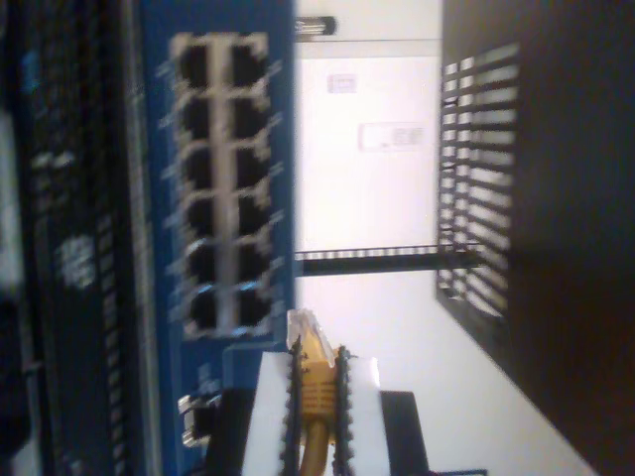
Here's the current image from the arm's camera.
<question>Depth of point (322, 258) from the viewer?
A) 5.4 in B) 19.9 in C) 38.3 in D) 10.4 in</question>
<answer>C</answer>
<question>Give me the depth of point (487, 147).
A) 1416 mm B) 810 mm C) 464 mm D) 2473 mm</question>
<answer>C</answer>
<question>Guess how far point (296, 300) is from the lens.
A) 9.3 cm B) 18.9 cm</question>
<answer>B</answer>
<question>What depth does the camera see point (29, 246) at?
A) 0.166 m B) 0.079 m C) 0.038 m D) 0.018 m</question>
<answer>A</answer>
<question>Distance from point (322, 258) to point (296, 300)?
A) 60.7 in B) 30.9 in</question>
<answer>B</answer>
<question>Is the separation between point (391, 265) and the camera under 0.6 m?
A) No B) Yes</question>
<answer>A</answer>
